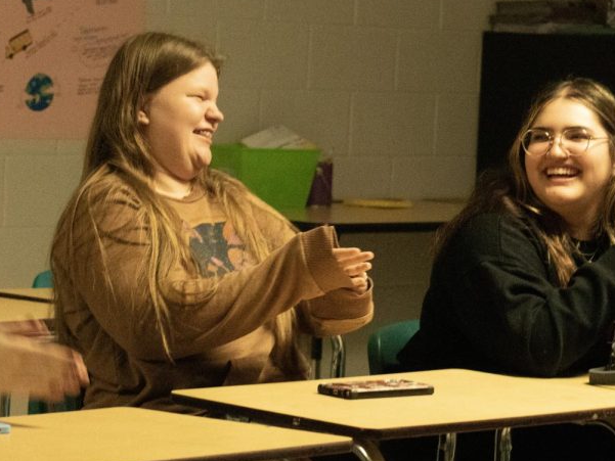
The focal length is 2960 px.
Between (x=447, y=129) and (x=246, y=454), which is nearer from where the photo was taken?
(x=246, y=454)

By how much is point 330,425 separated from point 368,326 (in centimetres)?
579

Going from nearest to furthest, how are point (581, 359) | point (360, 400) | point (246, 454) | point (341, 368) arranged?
point (246, 454)
point (360, 400)
point (581, 359)
point (341, 368)

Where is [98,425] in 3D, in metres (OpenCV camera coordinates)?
(-0.29, 0.28, 4.17)

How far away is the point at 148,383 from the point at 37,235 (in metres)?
3.90

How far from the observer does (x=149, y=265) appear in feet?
15.7

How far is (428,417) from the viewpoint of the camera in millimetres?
4324

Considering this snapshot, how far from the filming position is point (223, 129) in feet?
30.4

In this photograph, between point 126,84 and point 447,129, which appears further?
point 447,129

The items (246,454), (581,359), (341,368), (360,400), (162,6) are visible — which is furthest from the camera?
(162,6)

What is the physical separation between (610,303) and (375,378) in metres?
0.52

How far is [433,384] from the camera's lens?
4.95 meters

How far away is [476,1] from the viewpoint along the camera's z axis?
1036 centimetres

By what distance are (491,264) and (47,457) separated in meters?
1.72

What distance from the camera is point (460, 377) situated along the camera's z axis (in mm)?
5148

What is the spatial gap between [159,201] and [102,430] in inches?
37.1

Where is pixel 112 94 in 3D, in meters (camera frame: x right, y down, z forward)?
(-0.34, -0.24, 5.14)

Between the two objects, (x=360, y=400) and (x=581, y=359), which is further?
(x=581, y=359)

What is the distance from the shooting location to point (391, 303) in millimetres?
10069

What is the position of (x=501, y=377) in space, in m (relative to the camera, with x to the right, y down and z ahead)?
(0.34, 0.26, 5.19)

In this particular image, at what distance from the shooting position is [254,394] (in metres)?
4.61

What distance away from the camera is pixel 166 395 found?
192 inches

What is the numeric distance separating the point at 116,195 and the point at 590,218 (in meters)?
1.09
